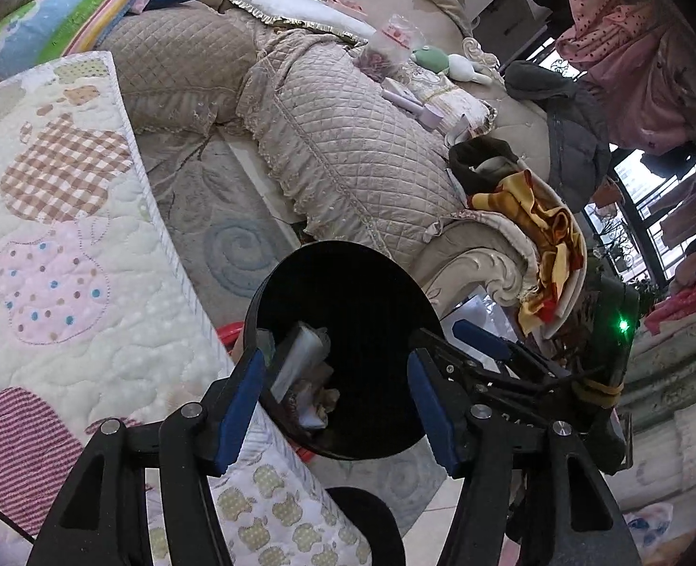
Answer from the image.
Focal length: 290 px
Input: Report the depth value at the spot at <281, 519>. Report lengths in centimeters.
Output: The spot at <281, 519> sits 12.9 centimeters from the camera.
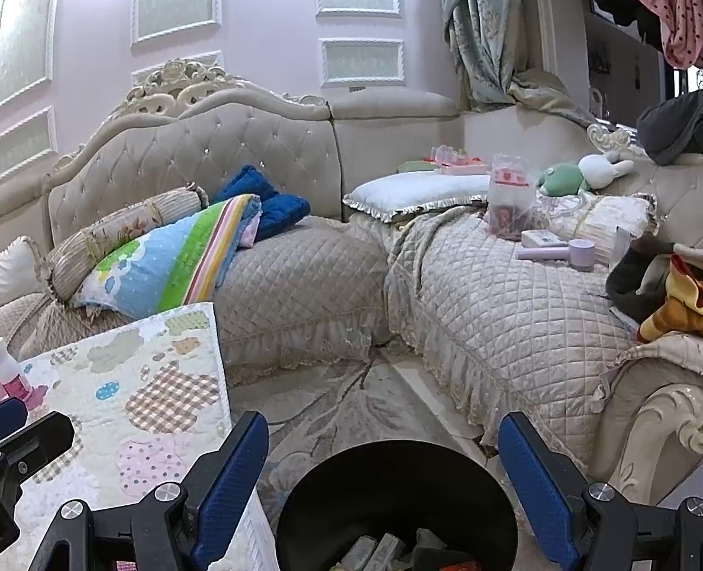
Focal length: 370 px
Input: Report the depth value at the quilt-covered table at <151, 376>. Report lengths in centimeters.
Output: The quilt-covered table at <151, 376> sits 44.2 centimeters from the camera.
